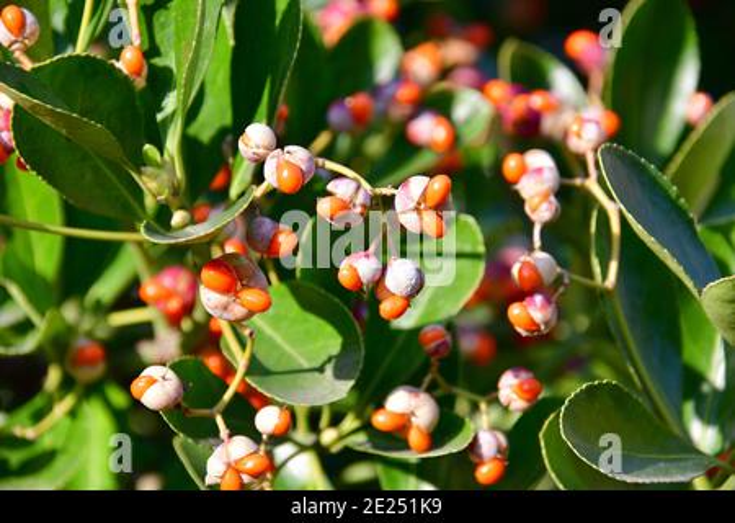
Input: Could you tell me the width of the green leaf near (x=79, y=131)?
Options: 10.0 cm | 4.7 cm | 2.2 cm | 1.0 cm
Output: 2.2 cm
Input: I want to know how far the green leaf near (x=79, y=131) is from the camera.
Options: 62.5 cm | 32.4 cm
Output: 32.4 cm
